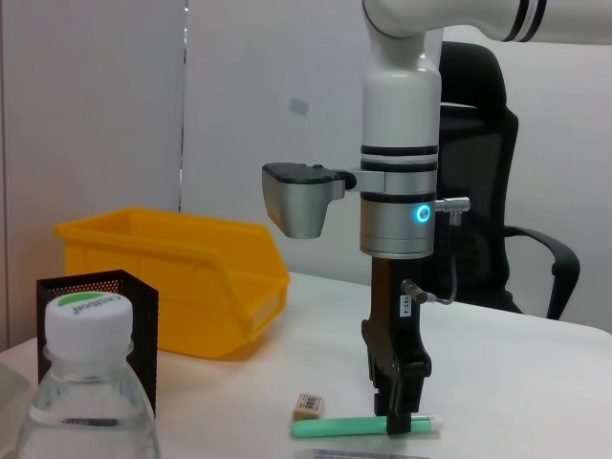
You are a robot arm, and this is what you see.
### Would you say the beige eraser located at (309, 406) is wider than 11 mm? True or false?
true

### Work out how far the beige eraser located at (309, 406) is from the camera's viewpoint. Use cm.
around 49.1 cm

